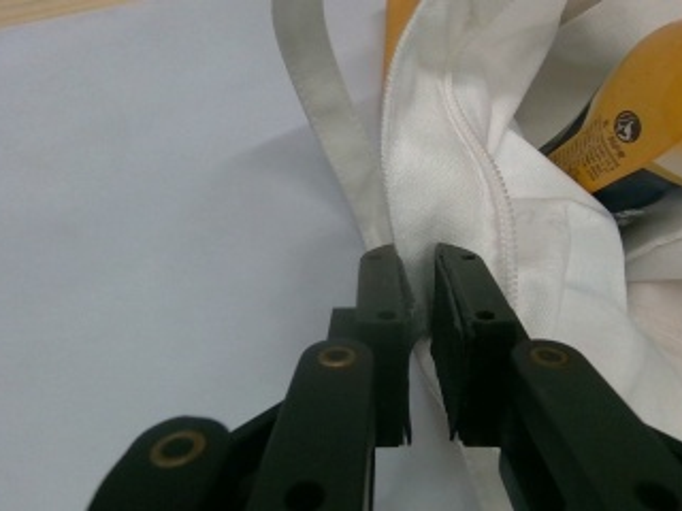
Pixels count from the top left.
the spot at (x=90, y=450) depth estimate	0.201 meters.
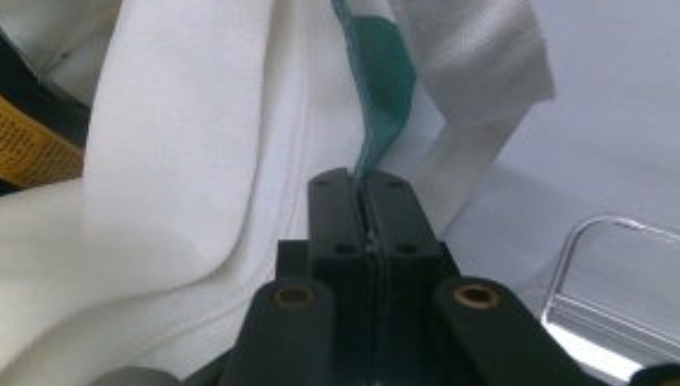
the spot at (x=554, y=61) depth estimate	0.234 meters.
